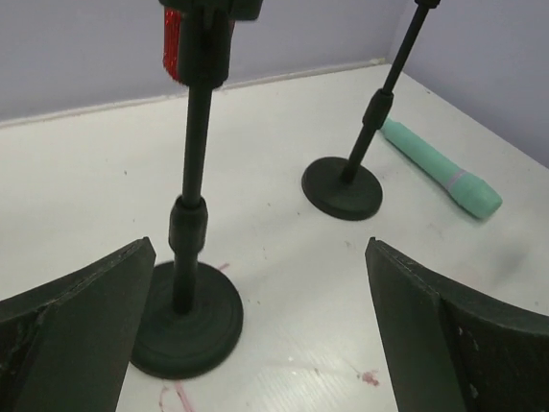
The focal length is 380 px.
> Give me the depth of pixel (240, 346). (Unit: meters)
That's 0.332 meters.
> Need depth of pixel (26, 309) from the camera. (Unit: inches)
3.2 inches.
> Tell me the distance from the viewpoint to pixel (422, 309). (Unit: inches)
The camera is 3.7 inches from pixel (422, 309).
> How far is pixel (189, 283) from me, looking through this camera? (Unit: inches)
I'd say 11.6 inches.
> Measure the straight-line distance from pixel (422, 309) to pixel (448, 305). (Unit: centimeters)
About 1.2 centimeters, straight-line.
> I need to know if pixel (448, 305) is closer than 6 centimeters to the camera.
no
